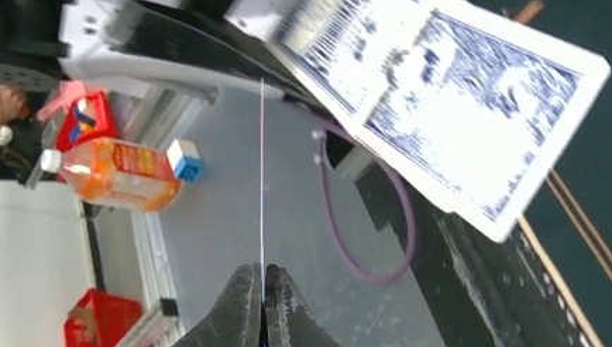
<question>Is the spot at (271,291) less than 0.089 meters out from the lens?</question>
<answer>no</answer>
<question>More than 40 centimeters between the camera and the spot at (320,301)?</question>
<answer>yes</answer>
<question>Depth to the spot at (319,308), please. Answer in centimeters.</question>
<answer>Roughly 66.7 centimeters from the viewpoint.</answer>
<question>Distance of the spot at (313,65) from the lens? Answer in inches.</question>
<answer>Its depth is about 11.1 inches.</answer>
